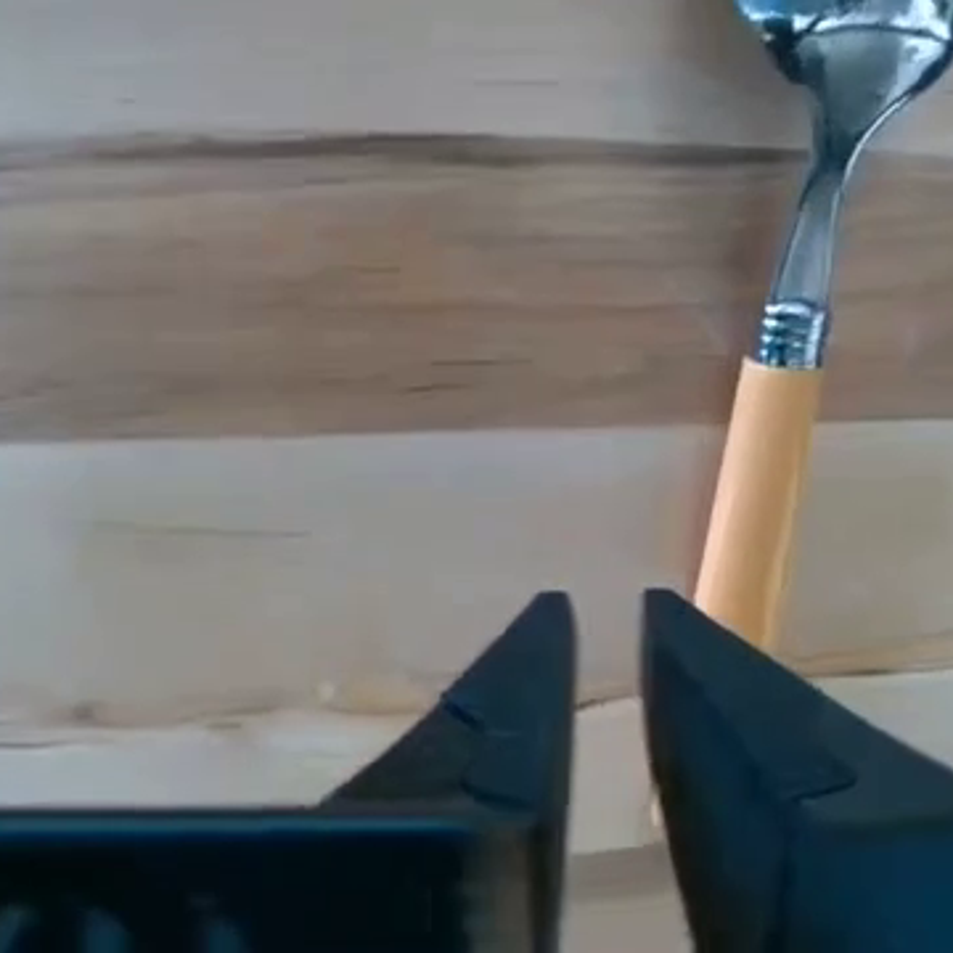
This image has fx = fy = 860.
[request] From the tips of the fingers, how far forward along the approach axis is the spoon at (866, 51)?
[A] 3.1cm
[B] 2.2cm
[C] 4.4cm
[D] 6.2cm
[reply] [C]
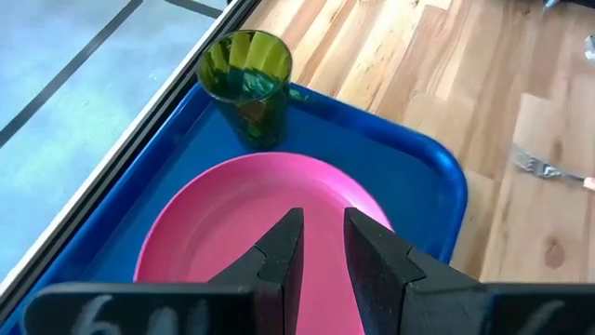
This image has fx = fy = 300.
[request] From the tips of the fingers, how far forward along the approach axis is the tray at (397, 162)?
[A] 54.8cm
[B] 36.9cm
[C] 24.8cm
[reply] [C]
